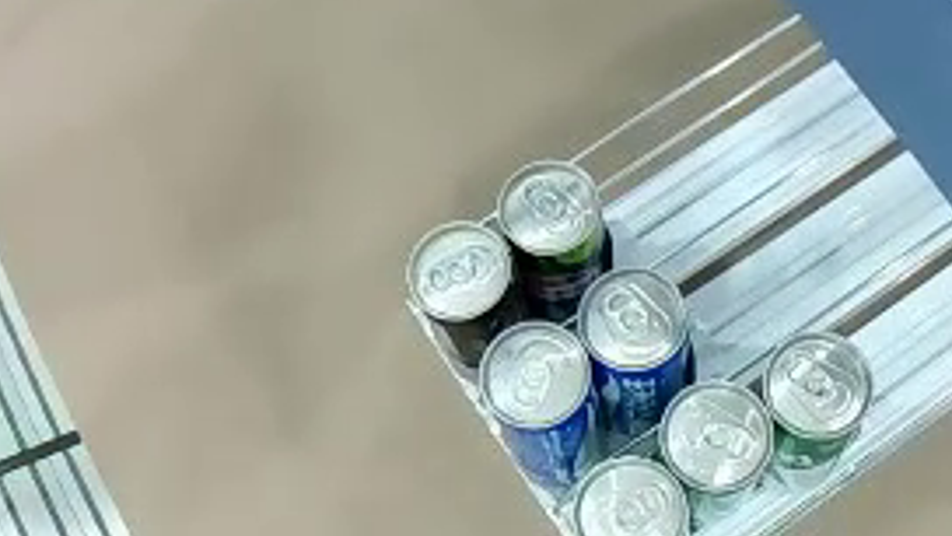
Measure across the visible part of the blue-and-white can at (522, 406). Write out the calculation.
True span ≈ 4.9 cm
Opposite edges: (484, 406), (589, 406)
Span in pixels = 589 - 484 = 105 px
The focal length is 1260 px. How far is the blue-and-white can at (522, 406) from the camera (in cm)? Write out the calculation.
Depth = focal length * true span / span in pixels = 1260 * 4.9 / 105 = 58.8 cm
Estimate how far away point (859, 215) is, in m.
0.753
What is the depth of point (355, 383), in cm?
72.9
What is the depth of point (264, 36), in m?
0.818
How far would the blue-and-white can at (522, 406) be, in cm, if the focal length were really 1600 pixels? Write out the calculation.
Depth = focal length * true span / span in pixels = 1600 * 4.9 / 105 = 74.7 cm
